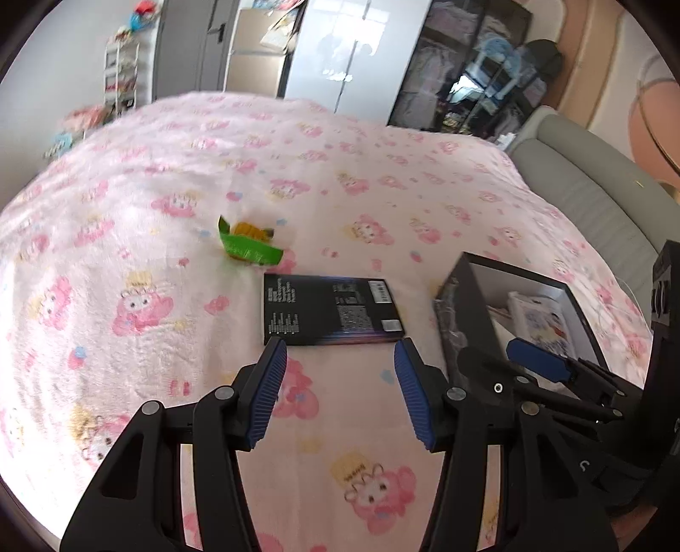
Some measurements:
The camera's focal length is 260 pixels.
How far does the camera sit from the storage box at (x=463, y=297)?
Answer: around 13.1 inches
How far does the flat black box at (x=332, y=310) extend at its longest?
Answer: around 7.1 inches
Any idea how far the flat black box at (x=332, y=310) is from the storage box at (x=463, y=297)?
Answer: around 7.2 inches
